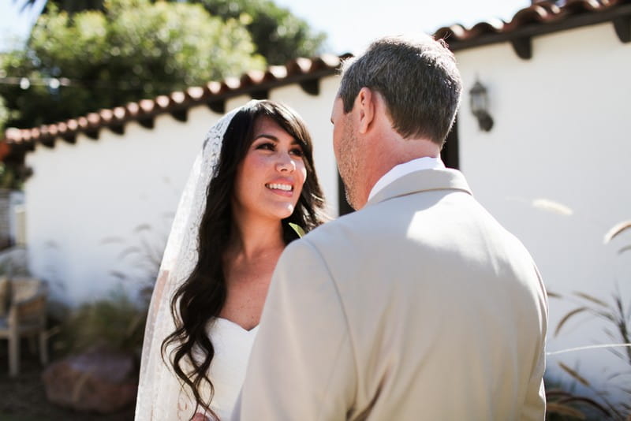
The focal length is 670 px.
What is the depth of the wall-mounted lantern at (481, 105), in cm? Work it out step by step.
Edge pixels: (476, 78), (487, 132)
Physical span: about 41.4 cm
Span in pixels = sqrt((487 - 476)^2 + (132 - 78)^2) = 55 px
Depth = focal length * physical span / span in pixels = 670 * 41.4 / 55 = 504.3 cm
